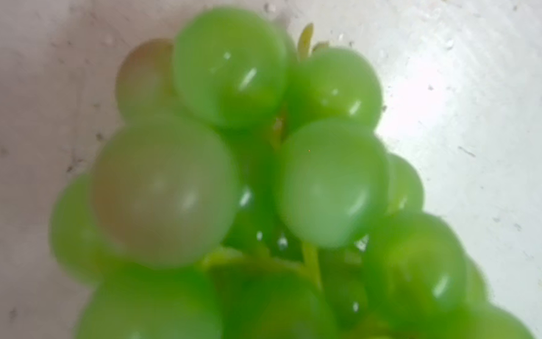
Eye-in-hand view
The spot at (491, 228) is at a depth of 0.13 meters.
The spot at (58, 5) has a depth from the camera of 0.09 meters.
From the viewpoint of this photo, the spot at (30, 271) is 0.11 meters away.
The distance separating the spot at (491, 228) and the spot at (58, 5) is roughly 0.14 meters.
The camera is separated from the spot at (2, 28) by 0.09 meters.
